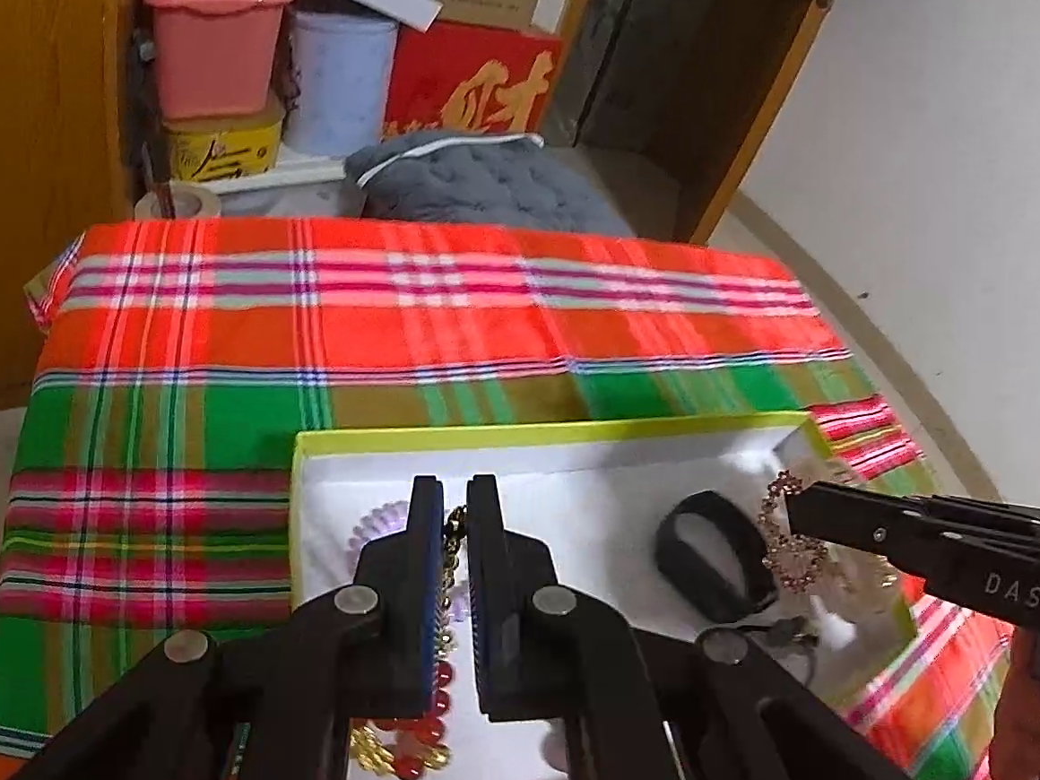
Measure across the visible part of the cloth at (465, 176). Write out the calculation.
Physical span: about 42.9 cm
Edge pixels: (345, 168), (593, 186)
Apparent span = sqrt((593 - 345)^2 + (186 - 168)^2) = 249 px
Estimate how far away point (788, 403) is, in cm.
32.7
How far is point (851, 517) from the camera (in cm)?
15.3
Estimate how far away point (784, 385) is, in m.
0.340
